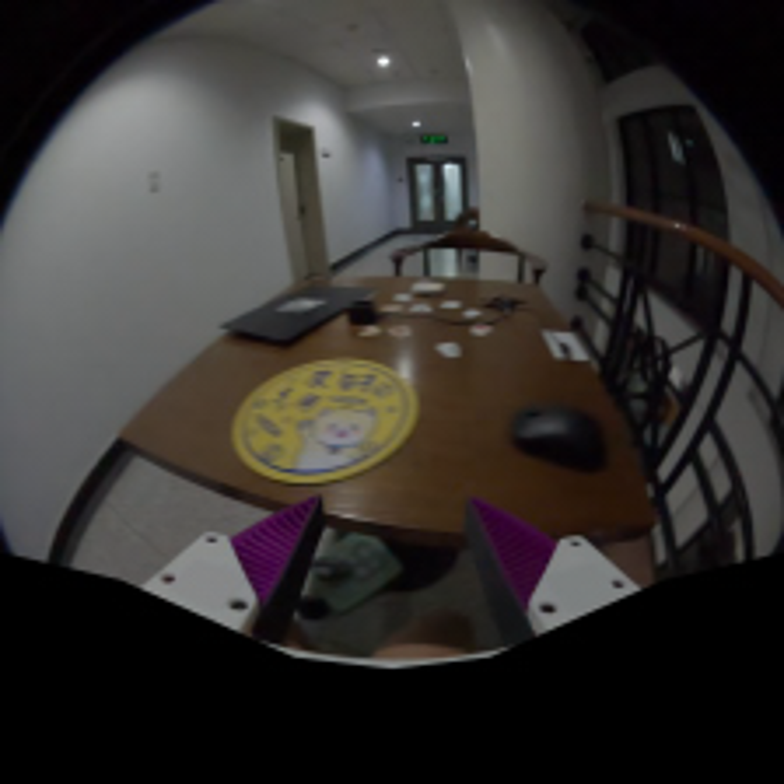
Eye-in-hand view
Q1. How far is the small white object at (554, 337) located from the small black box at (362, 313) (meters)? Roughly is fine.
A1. ~0.35 metres

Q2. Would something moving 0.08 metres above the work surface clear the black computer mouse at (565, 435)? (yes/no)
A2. Yes

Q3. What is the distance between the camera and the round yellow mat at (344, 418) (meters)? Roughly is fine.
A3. ~0.34 metres

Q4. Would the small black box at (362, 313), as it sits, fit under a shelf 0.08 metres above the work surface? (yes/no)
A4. Yes

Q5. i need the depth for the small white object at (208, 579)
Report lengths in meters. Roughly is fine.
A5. ~0.07 metres

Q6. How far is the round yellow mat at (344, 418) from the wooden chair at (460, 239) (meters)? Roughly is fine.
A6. ~1.30 metres

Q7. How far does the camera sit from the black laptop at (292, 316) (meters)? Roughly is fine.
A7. ~0.60 metres

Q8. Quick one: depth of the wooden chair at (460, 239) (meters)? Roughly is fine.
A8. ~1.33 metres

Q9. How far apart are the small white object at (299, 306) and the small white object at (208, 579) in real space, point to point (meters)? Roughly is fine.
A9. ~0.64 metres

